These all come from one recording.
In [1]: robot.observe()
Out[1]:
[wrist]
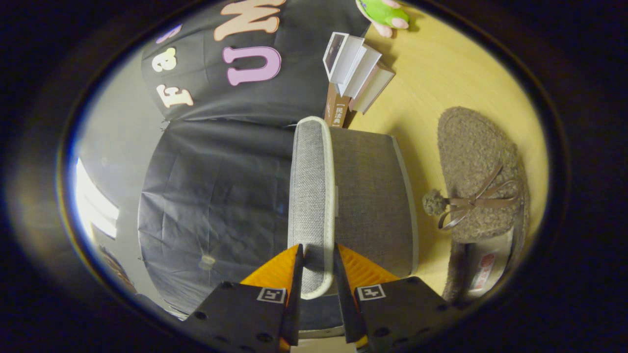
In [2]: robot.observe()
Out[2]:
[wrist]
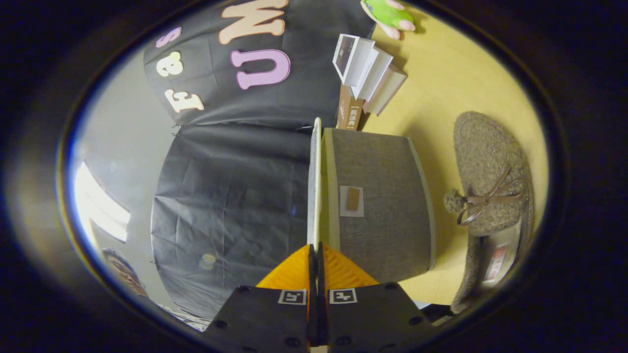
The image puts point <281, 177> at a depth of 88.5 cm.
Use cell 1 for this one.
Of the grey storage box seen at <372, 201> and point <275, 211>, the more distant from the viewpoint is point <275, 211>.
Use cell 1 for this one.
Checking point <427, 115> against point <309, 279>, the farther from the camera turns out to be point <427, 115>.
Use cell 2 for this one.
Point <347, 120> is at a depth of 44.9 cm.
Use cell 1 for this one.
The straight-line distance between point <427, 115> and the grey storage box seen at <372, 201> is 18.0 cm.
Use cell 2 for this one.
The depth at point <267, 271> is 70.3 cm.
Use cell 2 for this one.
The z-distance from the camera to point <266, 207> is 82.4 cm.
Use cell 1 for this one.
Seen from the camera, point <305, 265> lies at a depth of 13.2 cm.
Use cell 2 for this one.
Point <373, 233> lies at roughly 17.2 cm from the camera.
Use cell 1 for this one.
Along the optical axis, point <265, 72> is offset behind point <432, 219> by 44.4 cm.
